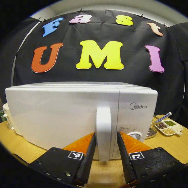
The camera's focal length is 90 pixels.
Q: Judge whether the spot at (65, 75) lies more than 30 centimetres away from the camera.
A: yes
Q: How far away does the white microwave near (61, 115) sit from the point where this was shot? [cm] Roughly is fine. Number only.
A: 13
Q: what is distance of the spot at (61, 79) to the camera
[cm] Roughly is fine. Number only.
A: 56
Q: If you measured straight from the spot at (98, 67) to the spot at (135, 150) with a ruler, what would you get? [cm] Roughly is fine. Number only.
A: 55
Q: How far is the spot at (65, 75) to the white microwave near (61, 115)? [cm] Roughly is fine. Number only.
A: 49
